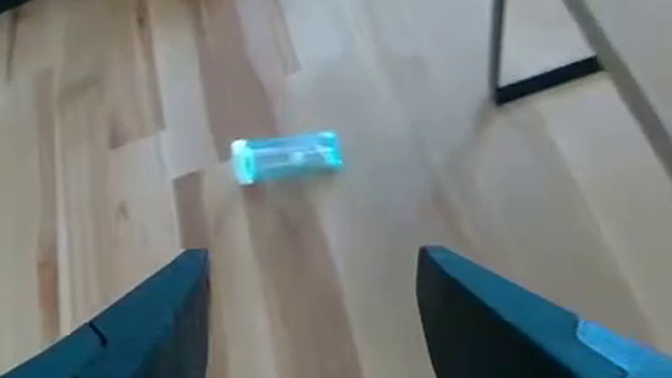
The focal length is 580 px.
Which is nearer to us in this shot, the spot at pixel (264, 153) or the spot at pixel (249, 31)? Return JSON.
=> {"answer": "spot at pixel (264, 153)"}
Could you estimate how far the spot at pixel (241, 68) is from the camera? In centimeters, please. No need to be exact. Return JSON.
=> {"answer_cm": 39}
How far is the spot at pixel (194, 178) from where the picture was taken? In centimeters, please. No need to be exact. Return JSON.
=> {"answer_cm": 36}
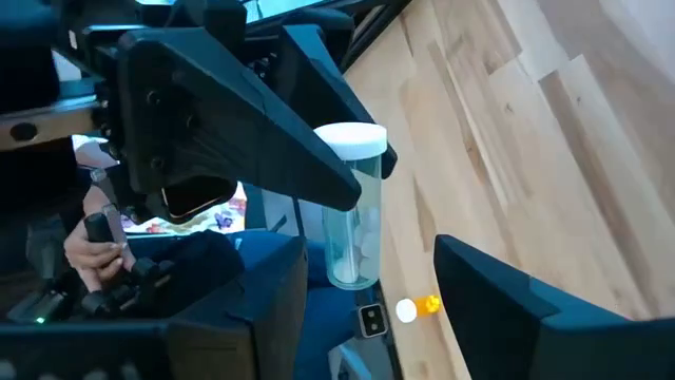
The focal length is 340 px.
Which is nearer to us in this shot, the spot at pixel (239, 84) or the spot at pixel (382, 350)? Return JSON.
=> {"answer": "spot at pixel (239, 84)"}
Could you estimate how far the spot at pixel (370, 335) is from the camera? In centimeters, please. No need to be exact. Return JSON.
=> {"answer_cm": 49}
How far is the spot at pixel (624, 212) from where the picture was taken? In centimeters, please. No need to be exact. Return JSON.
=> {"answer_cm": 30}
